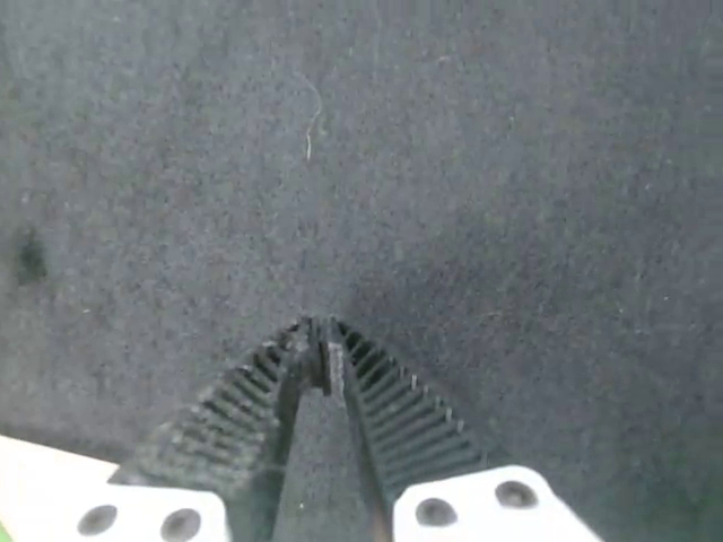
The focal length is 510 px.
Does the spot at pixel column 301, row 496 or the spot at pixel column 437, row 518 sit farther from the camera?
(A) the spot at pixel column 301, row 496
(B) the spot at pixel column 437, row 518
(A)
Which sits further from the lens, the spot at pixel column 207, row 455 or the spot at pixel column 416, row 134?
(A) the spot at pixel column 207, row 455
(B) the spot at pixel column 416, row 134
(B)
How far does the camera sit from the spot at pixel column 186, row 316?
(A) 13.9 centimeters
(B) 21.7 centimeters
(A)
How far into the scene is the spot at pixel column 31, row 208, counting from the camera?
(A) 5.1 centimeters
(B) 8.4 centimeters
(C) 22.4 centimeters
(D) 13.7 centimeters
(D)
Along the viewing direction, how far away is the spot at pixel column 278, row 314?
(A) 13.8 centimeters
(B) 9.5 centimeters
(A)
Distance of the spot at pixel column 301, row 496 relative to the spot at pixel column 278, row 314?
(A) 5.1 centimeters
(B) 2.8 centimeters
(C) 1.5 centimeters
(A)
